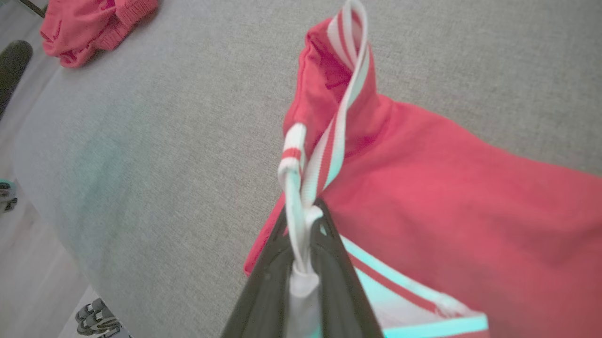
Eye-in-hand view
Tell me the distance from the viewpoint to the point at x=85, y=70. roughly 292 millimetres
What is the true 3D distance from the point at x=385, y=31 to the point at x=543, y=88? roughly 107 millimetres
Quick one: the point at x=47, y=249 or the point at x=543, y=88, which is farther out from the camera? the point at x=47, y=249
